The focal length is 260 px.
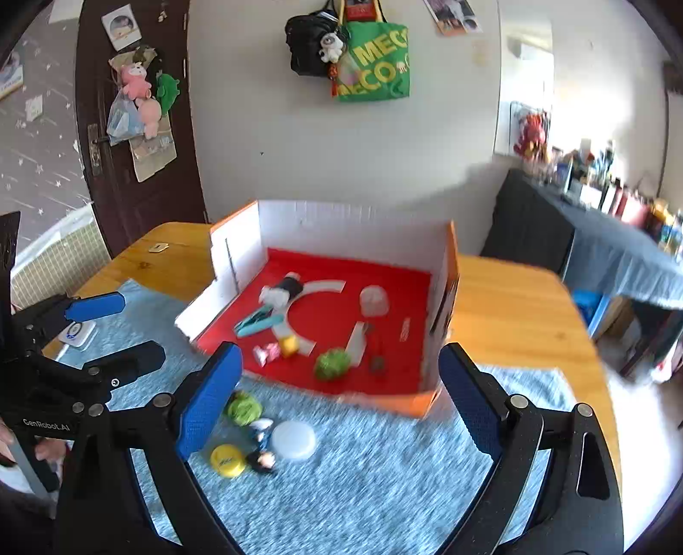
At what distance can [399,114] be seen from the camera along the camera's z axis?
1051 mm

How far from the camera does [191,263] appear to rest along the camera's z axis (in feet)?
1.46

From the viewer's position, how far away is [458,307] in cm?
35.0

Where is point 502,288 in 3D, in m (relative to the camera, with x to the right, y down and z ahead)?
(0.266, 0.019, 0.379)

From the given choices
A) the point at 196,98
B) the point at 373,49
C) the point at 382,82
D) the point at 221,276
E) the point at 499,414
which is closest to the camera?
the point at 499,414

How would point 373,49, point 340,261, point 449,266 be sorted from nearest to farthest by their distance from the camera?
point 449,266 < point 340,261 < point 373,49

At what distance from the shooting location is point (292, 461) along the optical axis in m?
0.19

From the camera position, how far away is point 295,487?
167 mm

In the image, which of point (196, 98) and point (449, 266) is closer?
point (449, 266)

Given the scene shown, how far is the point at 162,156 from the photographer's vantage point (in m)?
1.15

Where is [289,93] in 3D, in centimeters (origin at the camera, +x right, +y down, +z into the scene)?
(-25.8, -92.9, 108.9)

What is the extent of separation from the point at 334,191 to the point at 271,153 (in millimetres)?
419

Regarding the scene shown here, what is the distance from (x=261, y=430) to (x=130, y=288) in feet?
1.24

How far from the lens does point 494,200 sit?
117.4cm

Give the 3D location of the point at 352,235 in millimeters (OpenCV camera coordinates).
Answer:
(15, -59, 365)

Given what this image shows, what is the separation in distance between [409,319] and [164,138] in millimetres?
1579

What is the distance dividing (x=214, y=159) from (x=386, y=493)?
1.76 meters

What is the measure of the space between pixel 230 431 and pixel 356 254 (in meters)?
0.28

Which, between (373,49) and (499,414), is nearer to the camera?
(499,414)

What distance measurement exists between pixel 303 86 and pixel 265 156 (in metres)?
0.45

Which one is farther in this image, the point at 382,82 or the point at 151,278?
the point at 382,82

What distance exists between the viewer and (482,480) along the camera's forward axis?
0.16 metres

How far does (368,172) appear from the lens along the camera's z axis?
1.27m
